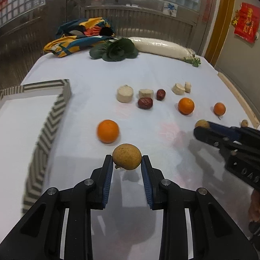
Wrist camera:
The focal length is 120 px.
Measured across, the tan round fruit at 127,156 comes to 1.1 in.
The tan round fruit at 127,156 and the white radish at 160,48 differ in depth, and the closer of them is the tan round fruit.
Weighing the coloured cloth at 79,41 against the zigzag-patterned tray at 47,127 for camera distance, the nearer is the zigzag-patterned tray.
